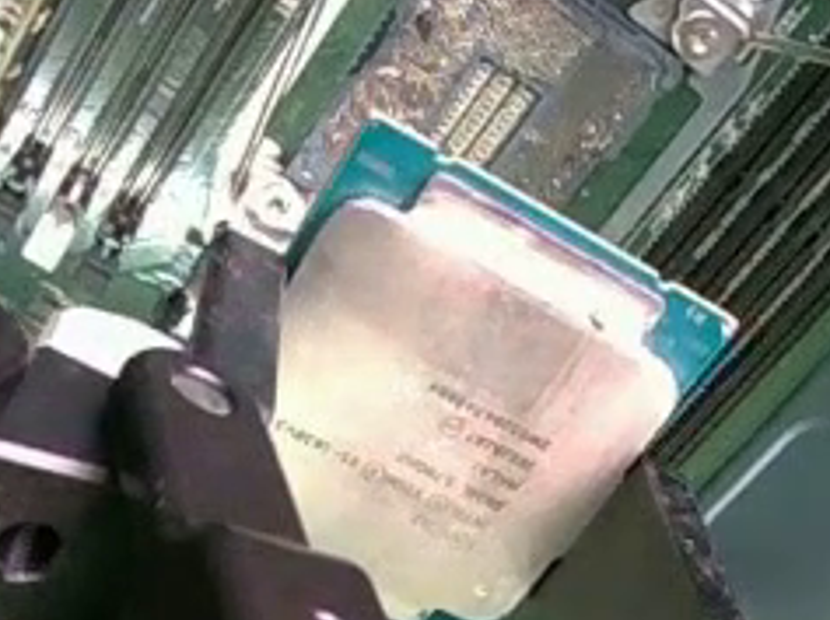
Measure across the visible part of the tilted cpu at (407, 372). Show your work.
Actual size ≈ 4.3 cm
Edge pixels: (280, 296), (611, 493)
Apparent size = sqrt((611 - 280)^2 + (493 - 296)^2) = 385 px
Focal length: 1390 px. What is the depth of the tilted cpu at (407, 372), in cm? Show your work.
Depth = focal length * actual size / apparent size = 1390 * 4.3 / 385 = 15.5 cm
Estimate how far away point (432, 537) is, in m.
0.159
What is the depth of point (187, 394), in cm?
11.4
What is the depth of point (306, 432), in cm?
15.1
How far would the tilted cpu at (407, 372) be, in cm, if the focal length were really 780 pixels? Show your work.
Depth = focal length * actual size / apparent size = 780 * 4.3 / 385 = 8.7 cm
